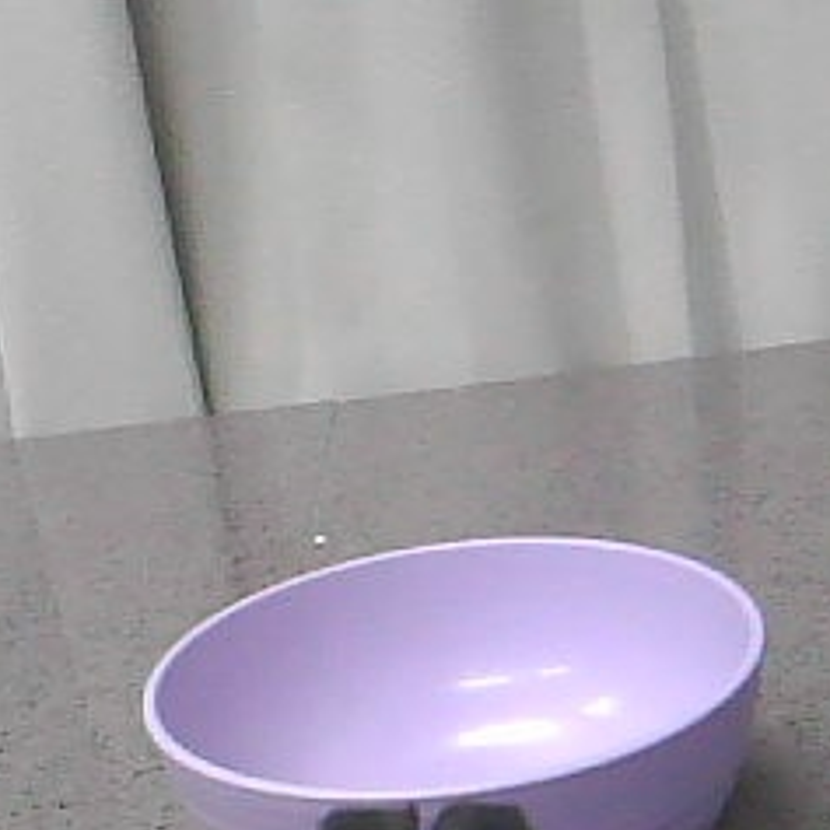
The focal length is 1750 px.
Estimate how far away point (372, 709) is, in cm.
41.9
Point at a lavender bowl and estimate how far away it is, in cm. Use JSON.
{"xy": [565, 681], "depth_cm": 41.9}
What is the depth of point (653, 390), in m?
0.775
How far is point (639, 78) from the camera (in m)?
0.803
